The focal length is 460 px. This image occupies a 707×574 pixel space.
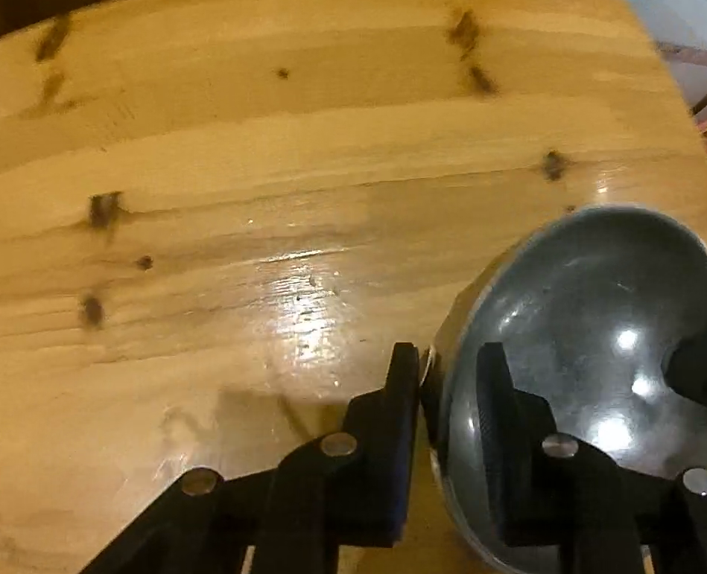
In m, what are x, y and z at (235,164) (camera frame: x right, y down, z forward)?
(-0.059, -0.057, 0.212)

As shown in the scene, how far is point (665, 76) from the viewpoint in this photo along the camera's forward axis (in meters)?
0.254

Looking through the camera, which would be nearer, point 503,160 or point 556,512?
point 556,512

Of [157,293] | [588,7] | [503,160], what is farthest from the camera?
[588,7]

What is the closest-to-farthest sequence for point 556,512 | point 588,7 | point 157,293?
point 556,512, point 157,293, point 588,7

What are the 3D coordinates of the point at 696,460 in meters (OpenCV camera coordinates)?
(0.110, 0.063, 0.114)

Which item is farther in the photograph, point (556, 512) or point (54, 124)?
point (54, 124)

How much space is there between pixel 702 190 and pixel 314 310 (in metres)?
0.254

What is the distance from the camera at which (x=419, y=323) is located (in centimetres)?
20.1

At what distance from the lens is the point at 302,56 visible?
230 mm

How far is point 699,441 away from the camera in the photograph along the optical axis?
11.6 centimetres

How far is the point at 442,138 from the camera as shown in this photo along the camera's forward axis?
0.223 metres

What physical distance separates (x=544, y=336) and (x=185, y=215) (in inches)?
6.44

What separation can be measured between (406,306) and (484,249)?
48 mm

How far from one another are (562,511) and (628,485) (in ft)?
0.049

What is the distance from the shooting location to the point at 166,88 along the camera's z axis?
0.220 metres

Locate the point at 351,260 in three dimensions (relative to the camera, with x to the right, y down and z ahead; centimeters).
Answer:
(-0.1, -1.2, 20.5)

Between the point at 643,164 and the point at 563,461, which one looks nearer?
the point at 563,461

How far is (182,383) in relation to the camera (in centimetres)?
18.8

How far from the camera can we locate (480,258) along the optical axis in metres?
0.209

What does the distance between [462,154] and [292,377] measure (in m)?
0.137

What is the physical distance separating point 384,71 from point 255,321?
0.148 metres

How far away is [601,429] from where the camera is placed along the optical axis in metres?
0.135
